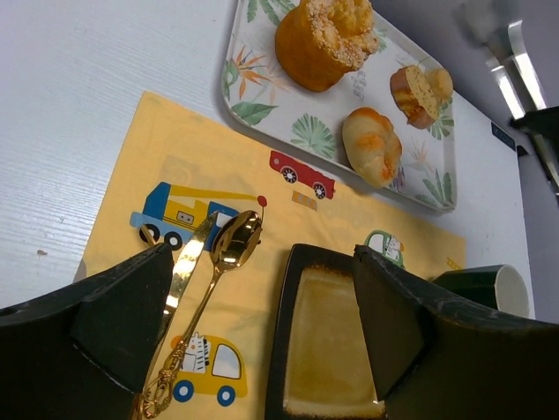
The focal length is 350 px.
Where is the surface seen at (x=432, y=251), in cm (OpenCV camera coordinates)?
(24.1, 6.5, 54.6)

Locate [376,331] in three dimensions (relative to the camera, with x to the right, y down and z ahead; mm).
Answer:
(32, 40, 115)

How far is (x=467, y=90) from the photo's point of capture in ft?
2.348

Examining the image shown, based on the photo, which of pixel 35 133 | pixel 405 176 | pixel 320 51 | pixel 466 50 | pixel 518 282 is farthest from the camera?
pixel 466 50

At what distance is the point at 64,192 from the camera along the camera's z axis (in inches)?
11.12

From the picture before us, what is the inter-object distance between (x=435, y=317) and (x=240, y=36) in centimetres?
42.2

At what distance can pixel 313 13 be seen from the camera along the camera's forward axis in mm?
379

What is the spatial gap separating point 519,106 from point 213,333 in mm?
389

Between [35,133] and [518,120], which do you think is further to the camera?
[518,120]

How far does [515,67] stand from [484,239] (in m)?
0.381

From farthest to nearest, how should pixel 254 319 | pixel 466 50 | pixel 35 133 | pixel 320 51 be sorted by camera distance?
pixel 466 50 → pixel 320 51 → pixel 254 319 → pixel 35 133

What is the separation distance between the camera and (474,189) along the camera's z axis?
2.179ft

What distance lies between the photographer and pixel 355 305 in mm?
423

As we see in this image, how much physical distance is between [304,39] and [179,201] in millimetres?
233

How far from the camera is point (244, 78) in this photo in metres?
0.408

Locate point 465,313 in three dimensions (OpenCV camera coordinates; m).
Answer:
(0.040, 0.022, 0.075)

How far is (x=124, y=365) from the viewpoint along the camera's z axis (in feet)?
0.332

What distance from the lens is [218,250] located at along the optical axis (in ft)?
1.101

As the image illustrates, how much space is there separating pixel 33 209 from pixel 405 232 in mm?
457

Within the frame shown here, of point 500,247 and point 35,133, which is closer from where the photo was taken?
point 35,133

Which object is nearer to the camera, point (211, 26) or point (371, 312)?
point (371, 312)

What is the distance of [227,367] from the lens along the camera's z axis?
0.326 metres

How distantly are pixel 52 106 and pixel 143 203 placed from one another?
11.1 cm
